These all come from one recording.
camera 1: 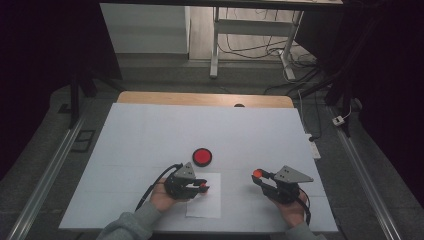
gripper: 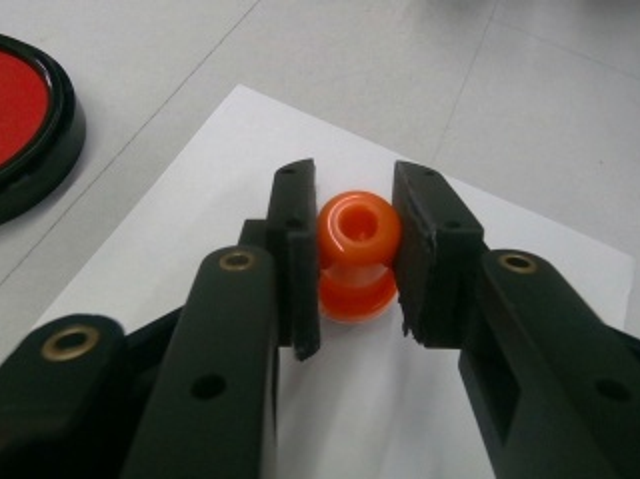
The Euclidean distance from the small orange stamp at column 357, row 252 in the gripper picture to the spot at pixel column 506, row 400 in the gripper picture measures 1.6 inches.
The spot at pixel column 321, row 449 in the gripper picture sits 4.1 inches from the camera.
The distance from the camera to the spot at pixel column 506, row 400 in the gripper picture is 2.6 inches.
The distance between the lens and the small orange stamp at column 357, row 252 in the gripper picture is 3.7 inches.
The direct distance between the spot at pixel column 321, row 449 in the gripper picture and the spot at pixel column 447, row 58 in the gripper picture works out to 6.1 inches.
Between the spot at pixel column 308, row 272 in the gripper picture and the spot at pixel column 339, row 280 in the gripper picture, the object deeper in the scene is the spot at pixel column 339, row 280 in the gripper picture.
